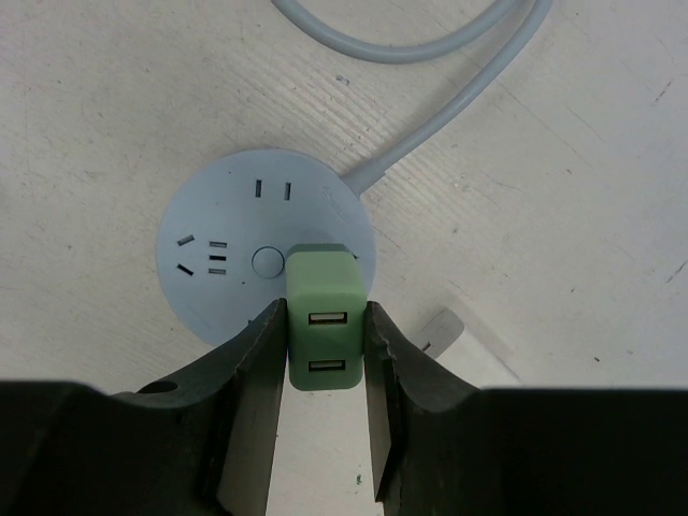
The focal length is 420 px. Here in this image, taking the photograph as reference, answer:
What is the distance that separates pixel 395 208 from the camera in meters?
0.222

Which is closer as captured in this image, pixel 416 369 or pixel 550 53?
pixel 416 369

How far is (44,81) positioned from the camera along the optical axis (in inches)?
7.48

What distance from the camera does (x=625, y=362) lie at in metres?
0.263

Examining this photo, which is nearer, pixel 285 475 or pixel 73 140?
pixel 73 140

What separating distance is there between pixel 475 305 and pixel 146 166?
190 mm

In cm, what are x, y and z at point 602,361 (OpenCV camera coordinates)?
(16.1, 6.1, 26.1)

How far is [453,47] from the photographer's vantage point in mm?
201

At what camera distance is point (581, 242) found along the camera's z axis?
0.779 ft

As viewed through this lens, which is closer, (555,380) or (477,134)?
(477,134)

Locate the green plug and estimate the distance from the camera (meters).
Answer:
(325, 282), 0.138 meters

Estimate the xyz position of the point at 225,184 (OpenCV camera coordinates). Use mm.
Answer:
(-52, -35, 183)

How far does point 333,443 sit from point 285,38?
0.739 ft

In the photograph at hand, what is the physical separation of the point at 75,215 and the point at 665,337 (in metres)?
0.346

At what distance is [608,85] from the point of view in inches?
8.48

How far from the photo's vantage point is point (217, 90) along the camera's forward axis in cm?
19.8

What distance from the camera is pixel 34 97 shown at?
19.1 cm

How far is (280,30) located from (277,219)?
0.089 m
